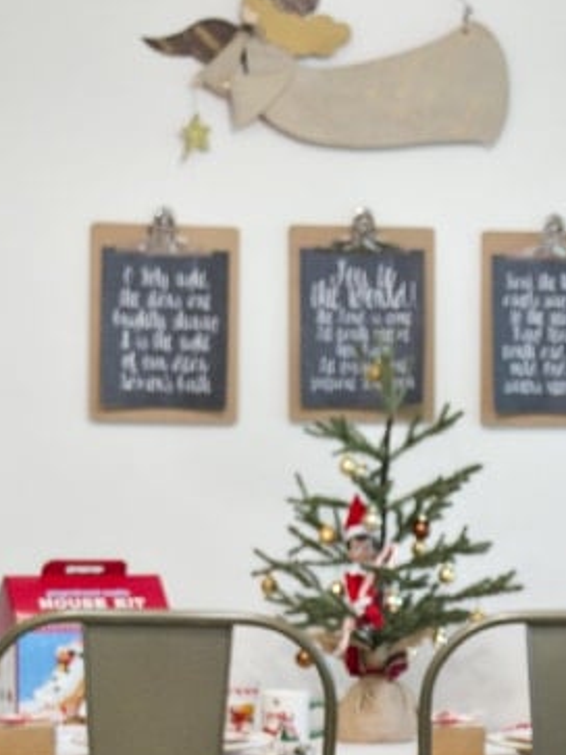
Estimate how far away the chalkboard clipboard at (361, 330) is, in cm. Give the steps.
Opposite edges: (361, 214), (361, 418)
Real size ≈ 32.0 cm
Size in the image = 418 - 214 = 204 px
Focal length ≈ 2540 px
Distance from the camera = focal length × real size / size in the image = 2540 × 32.0 / 204 = 398.4 cm
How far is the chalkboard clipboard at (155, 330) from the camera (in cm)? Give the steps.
Opposite edges: (163, 211), (163, 424)
Real size ≈ 32.9 cm
Size in the image = 424 - 211 = 213 px
Distance from the camera = focal length × real size / size in the image = 2540 × 32.9 / 213 = 392.3 cm
